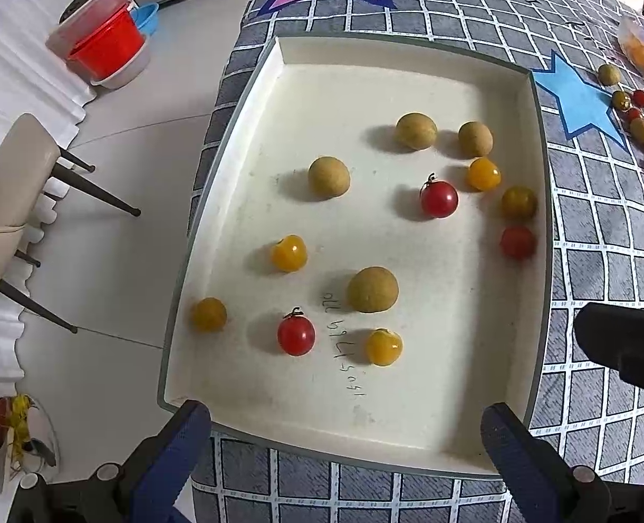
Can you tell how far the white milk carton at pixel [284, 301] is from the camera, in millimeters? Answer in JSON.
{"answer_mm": null}

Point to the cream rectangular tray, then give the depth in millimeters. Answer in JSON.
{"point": [447, 425], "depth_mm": 167}

